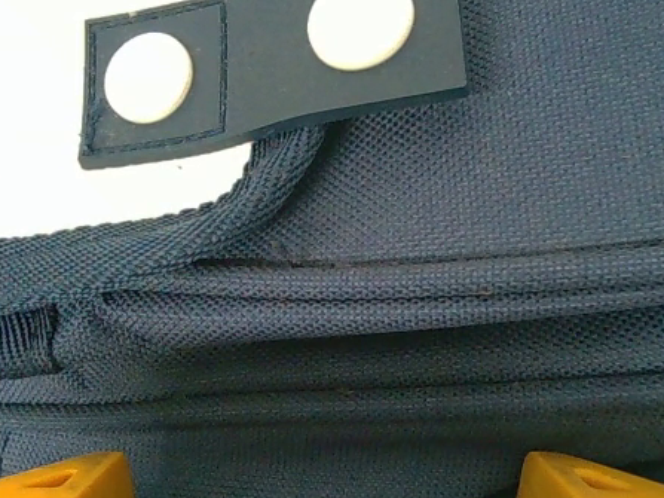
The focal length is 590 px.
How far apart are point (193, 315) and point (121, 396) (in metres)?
0.027

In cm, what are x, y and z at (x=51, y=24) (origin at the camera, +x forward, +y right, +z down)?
(10.6, -5.1, -4.0)

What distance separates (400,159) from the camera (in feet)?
0.290

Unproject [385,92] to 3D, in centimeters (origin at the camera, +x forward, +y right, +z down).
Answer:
(8.3, 0.8, -2.2)

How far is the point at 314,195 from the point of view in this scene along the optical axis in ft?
0.292

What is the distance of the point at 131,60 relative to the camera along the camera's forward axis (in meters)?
0.098

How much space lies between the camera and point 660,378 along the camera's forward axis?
8.1cm

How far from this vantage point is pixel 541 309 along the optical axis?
3.07 inches

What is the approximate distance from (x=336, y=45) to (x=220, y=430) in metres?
0.064

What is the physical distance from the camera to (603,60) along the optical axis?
3.46 inches

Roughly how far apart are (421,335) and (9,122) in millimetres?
79

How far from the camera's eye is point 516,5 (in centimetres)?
9.3

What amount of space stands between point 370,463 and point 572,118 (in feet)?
0.202

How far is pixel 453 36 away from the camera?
0.083 metres

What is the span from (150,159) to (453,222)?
49 millimetres

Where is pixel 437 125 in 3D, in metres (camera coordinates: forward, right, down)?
(0.089, 0.016, -0.018)

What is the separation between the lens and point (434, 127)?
8.9 cm
